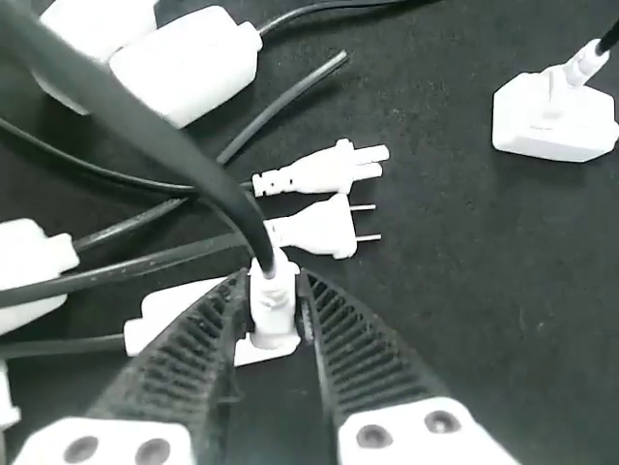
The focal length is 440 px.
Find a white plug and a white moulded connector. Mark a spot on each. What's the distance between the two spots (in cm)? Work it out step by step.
White plug: at (321, 230), depth ~ 16.2 cm
White moulded connector: at (191, 65), depth ~ 15.7 cm
Difference in the image plane ~ 7.5 cm
Depth difference = 16.2 - 15.7 = 0.5 cm
Total distance = sqrt(difference in the image plane**2 + depth difference**2) = sqrt(7.5**2 + 0.5**2) = 7.5 cm
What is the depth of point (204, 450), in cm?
7.9
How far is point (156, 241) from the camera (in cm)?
16.3
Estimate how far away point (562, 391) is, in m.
0.183
